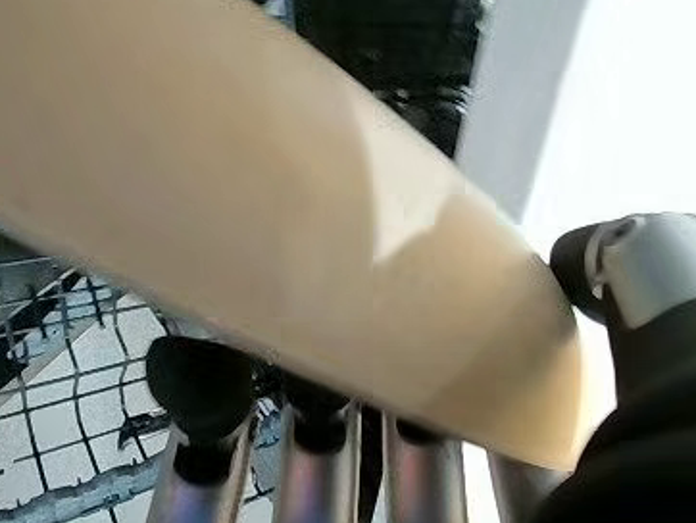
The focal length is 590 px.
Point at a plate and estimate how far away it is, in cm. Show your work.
Pixel: (181, 133)
Edge pixels: (89, 269), (247, 1)
Size in the image = √((247 - 89)² + (269 - 1)²) = 311 px
Actual size ≈ 3.6 cm
Distance from the camera = focal length × actual size / size in the image = 590 × 3.6 / 311 = 6.8 cm
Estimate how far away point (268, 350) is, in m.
0.070
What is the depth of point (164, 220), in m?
0.064
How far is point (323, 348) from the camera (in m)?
0.073
